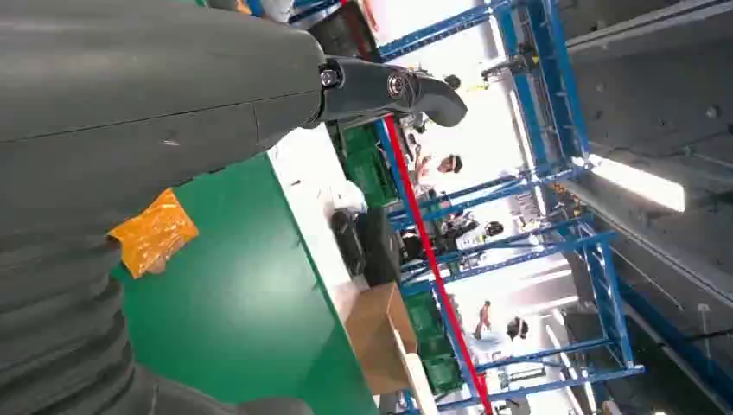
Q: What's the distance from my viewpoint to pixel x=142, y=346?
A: 379mm
